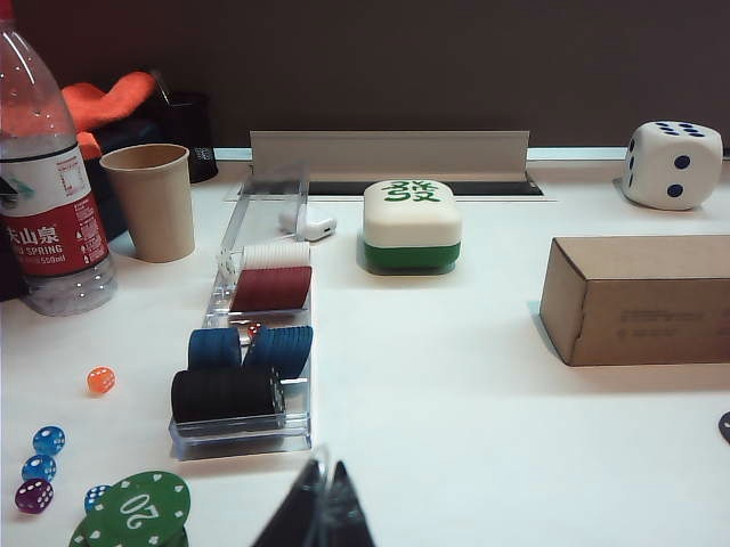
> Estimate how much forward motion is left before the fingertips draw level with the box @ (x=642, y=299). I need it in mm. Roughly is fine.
The box @ (x=642, y=299) is 217 mm ahead.
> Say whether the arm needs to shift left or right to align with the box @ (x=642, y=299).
The answer is right.
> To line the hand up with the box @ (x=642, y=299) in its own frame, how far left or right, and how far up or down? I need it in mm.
The gripper should go 176 mm to the right and 93 mm down.
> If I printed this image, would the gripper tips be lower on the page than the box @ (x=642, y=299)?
Yes.
